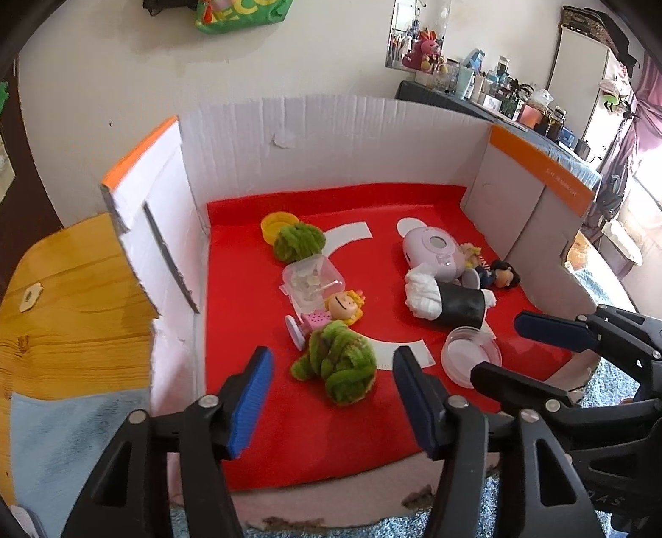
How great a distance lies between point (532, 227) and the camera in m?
0.178

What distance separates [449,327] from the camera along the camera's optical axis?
155mm

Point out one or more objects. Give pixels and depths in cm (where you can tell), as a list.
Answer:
- dark-haired doll (500, 275): 17.7 cm
- clear plastic case (313, 284)
- yellow cap (275, 226)
- pink toy (434, 252): 18.0 cm
- black-and-white cloth roll (447, 303): 15.4 cm
- blonde doll (345, 307): 14.8 cm

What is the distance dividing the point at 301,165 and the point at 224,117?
7.3 cm

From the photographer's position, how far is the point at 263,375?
100mm

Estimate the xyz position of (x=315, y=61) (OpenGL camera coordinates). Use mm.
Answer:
(-64, 863, -827)

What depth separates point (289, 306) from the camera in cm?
16.7

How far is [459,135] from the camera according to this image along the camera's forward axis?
20.0 cm

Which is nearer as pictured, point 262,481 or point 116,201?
point 116,201

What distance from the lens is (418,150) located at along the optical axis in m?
0.209

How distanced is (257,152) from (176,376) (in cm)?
16.1

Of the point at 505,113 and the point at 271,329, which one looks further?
the point at 505,113

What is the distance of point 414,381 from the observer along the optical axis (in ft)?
0.287

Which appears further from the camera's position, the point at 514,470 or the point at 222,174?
the point at 222,174

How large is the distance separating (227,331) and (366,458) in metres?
0.110

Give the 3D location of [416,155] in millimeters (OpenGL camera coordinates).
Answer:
(77, 105, -212)

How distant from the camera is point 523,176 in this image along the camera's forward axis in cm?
17.3

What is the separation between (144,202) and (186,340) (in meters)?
0.082
